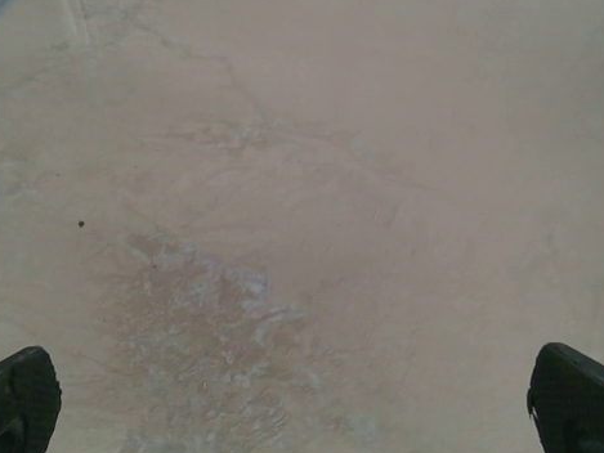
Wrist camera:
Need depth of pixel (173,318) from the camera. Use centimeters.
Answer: About 22.7 cm
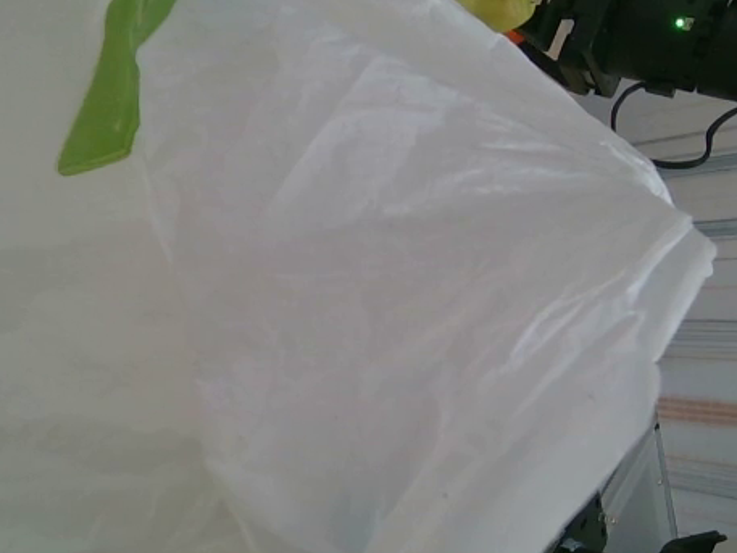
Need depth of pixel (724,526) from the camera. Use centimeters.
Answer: About 81.9 cm
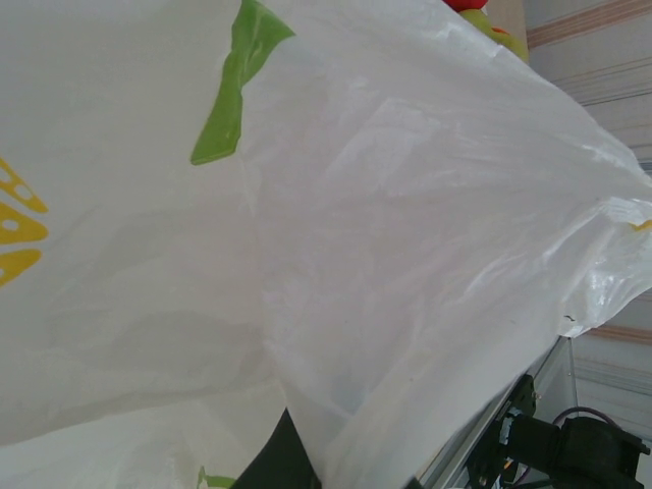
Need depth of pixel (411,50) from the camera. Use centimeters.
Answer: About 31.1 cm
